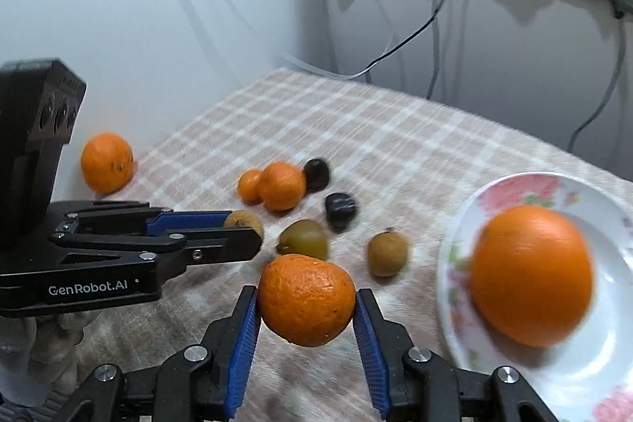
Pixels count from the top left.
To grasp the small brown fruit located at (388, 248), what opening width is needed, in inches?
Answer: 1.0 inches
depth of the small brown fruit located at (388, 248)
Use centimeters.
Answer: 17.3 centimeters
